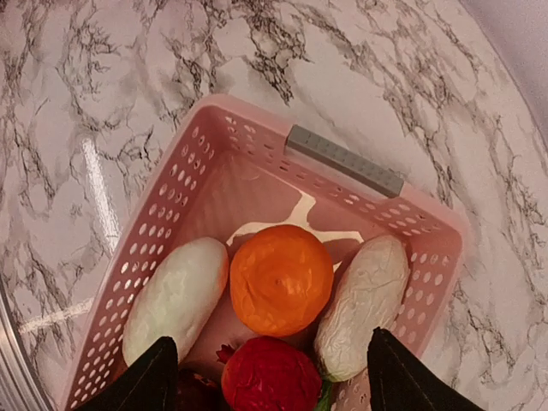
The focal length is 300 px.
The off-center distance of the fruit seen at (282,269) from the gripper centerline is 0.010 m to the right.
Relative to the gripper, the pink basket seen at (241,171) is on the left.
For the fingertips to be even with the fruit seen at (282,269), the arm must advance 0.093 m.
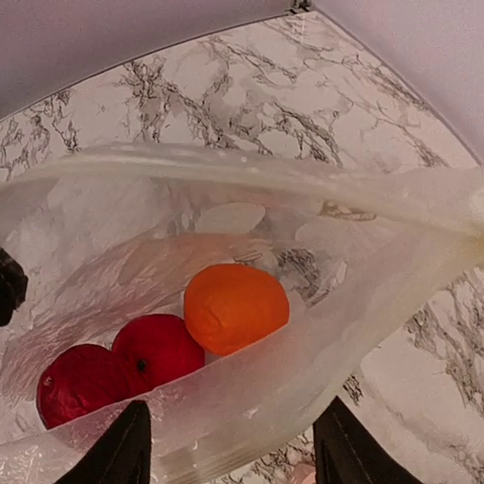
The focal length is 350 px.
The off-center distance of the bag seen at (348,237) from the gripper centerline is 0.132 m to the right.
For the fingertips to be even with the bag, the arm must advance 0.259 m.
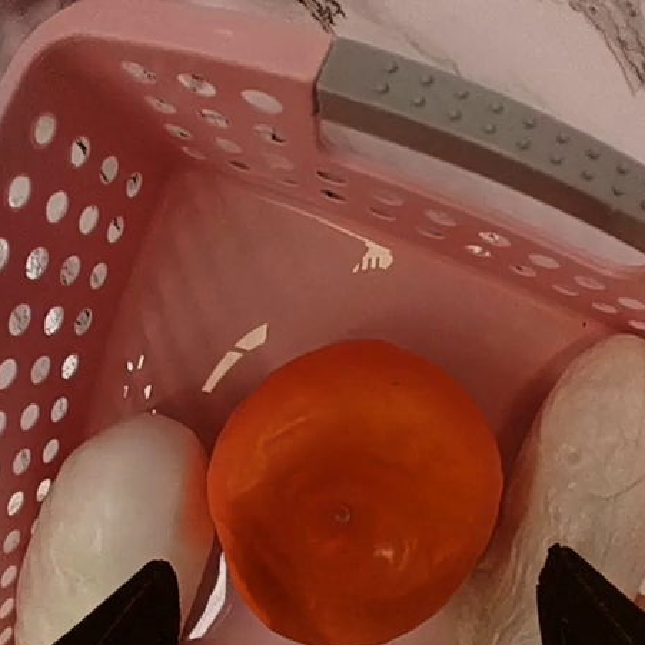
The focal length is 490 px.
The off-center distance of the basket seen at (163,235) from the gripper centerline is 0.063 m to the left.
For the fingertips to be even with the basket, the arm must advance 0.093 m.
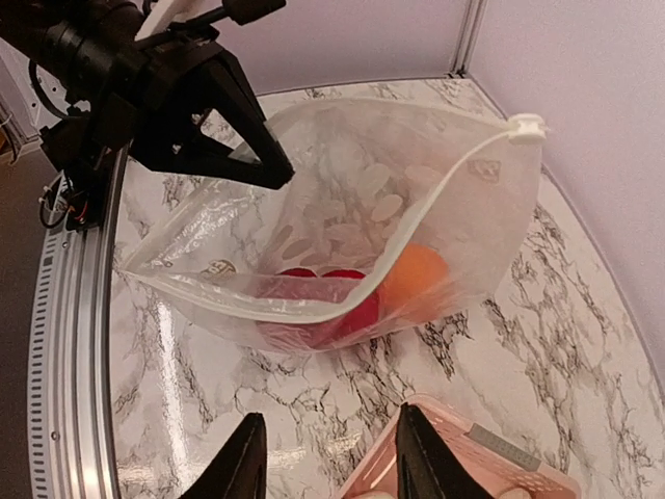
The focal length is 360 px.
The off-center distance of the metal rail seen at (70,431) from the gripper centerline is 0.298 m to the left.
For the fingertips to be even with the metal rail seen at (70,431), the arm must advance 0.122 m.
